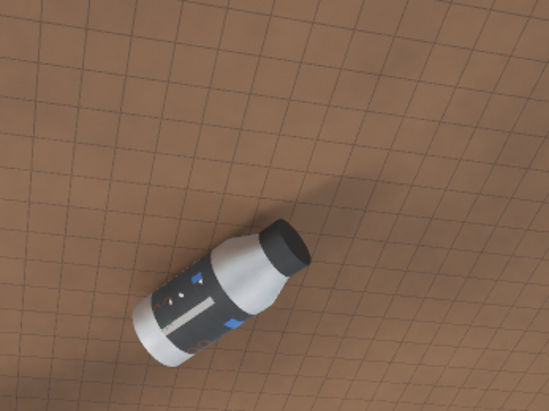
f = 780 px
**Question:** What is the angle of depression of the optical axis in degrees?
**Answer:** 52

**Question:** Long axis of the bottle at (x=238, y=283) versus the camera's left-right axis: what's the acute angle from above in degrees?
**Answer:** 38

